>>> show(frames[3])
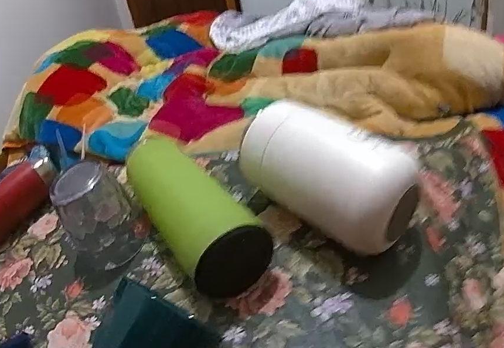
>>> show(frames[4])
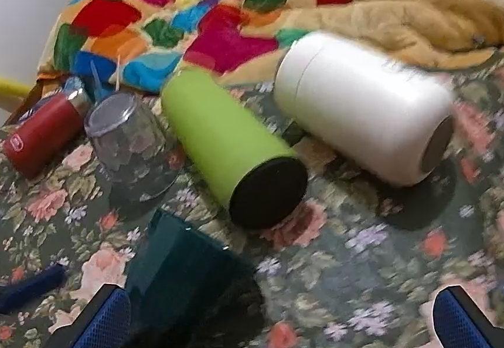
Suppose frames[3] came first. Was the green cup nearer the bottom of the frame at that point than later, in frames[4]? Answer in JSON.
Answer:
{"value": "yes"}
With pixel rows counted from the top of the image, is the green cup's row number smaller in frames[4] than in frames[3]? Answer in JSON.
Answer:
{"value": "yes"}
